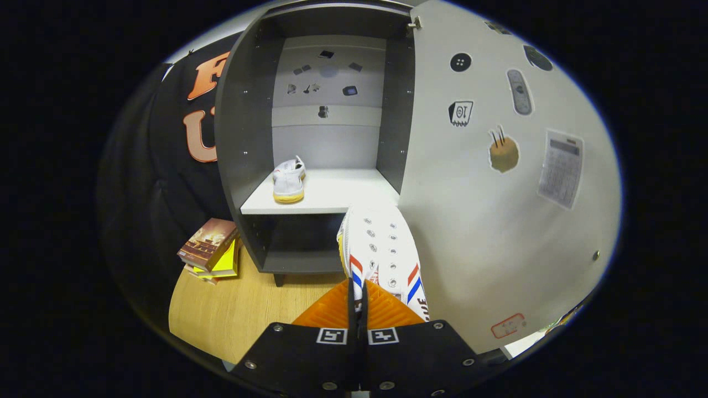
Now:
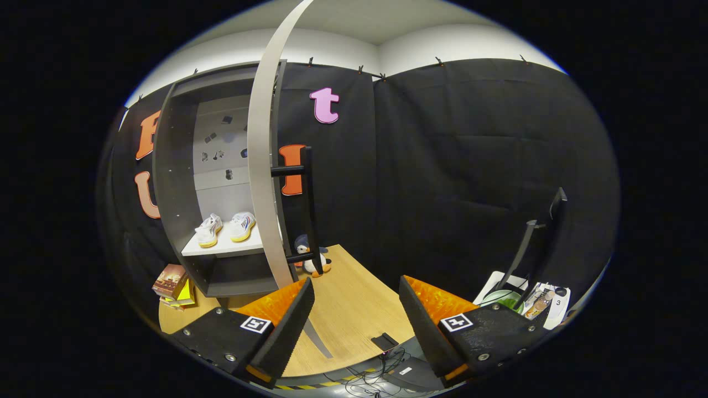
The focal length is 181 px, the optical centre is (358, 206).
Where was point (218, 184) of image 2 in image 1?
[306, 122]
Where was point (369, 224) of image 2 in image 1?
hidden
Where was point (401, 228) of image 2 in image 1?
hidden
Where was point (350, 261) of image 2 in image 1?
hidden
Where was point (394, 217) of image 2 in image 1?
hidden
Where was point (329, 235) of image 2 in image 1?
hidden
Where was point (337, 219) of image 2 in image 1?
hidden
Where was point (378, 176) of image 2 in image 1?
hidden
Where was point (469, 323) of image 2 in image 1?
on the gripper
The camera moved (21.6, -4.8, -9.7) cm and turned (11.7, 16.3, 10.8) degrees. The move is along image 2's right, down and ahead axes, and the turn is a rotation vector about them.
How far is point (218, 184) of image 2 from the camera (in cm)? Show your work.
In image 1: (306, 122)
Lens distortion: too large to triangulate
Depth by eye ≈ 54.8 cm
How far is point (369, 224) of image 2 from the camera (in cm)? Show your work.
In image 1: hidden, so can't triangulate
Depth by eye ≈ 135.4 cm
